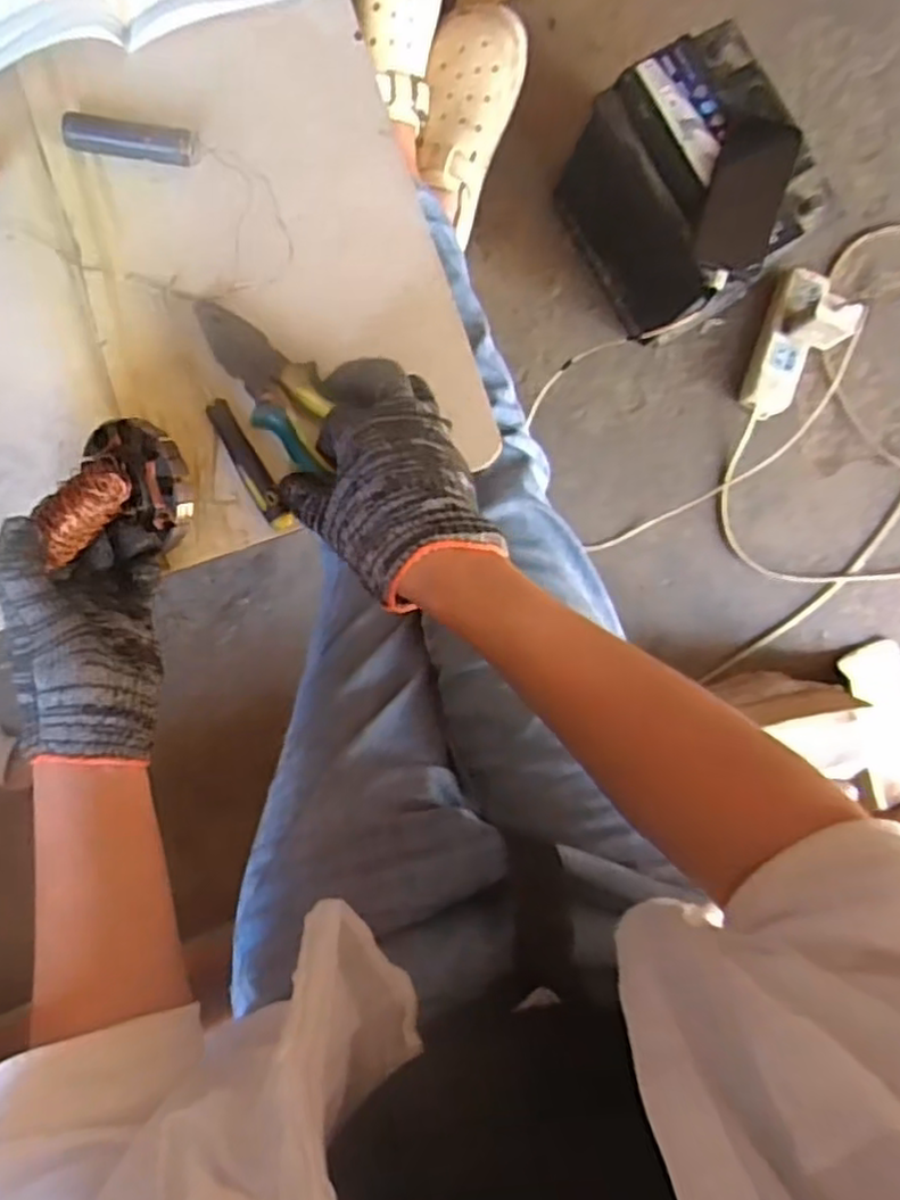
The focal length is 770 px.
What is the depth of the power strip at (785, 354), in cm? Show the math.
Edges: (812, 272), (762, 419)
Actual size across the line of sight ≈ 18.7 cm
Apparent size = √((812 - 762)² + (419 - 272)²) = 155 px
Depth = focal length × actual size / apparent size = 770 × 18.7 / 155 = 92.9 cm
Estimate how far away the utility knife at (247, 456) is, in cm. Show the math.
Edges: (210, 402), (287, 525)
Actual size across the line of sight ≈ 8.8 cm
Apparent size = √((287 - 210)² + (525 - 402)²) = 145 px
Depth = focal length × actual size / apparent size = 770 × 8.8 / 145 = 46.7 cm
